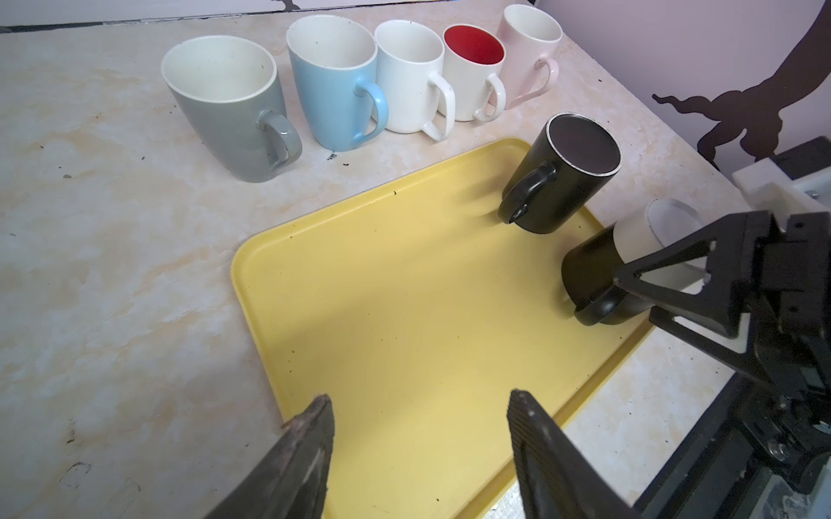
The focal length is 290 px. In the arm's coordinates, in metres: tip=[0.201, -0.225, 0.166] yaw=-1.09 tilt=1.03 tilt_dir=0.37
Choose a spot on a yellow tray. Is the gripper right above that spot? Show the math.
Yellow tray: at (405, 292)
Where the gripper would land: (383, 427)
Gap right in the image ~ 0.015 m
Gap up in the image ~ 0.105 m
Image right, in the arm's axes = (cos(yaw), sin(yaw)) = (cos(-1.09), sin(-1.09)) = (0.462, -0.887)
Image up, in the arm's axes = (-sin(yaw), cos(yaw)) = (0.887, 0.462)
Move = gap right * image right + gap up * image up = 0.015 * (0.462, -0.887) + 0.105 * (0.887, 0.462) = (0.100, 0.035) m
Target = tip + move = (0.201, -0.225) + (0.100, 0.035) = (0.301, -0.190) m
Distance to move = sqrt(0.100**2 + 0.035**2) = 0.106 m
Lined up (within 0.02 m)? 0.106 >= 0.02, so no
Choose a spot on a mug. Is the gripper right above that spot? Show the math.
Mug: at (596, 261)
Where the gripper would land: (383, 427)
Gap right in the image ~ 0.194 m
Gap up in the image ~ 0.128 m
Image right, in the arm's axes = (cos(yaw), sin(yaw)) = (cos(-1.09), sin(-1.09)) = (0.462, -0.887)
Image up, in the arm's axes = (-sin(yaw), cos(yaw)) = (0.887, 0.462)
Move = gap right * image right + gap up * image up = 0.194 * (0.462, -0.887) + 0.128 * (0.887, 0.462) = (0.203, -0.113) m
Target = tip + move = (0.201, -0.225) + (0.203, -0.113) = (0.404, -0.338) m
Distance to move = sqrt(0.203**2 + (-0.113)**2) = 0.232 m
Lined up (within 0.02 m)? 0.232 >= 0.02, so no
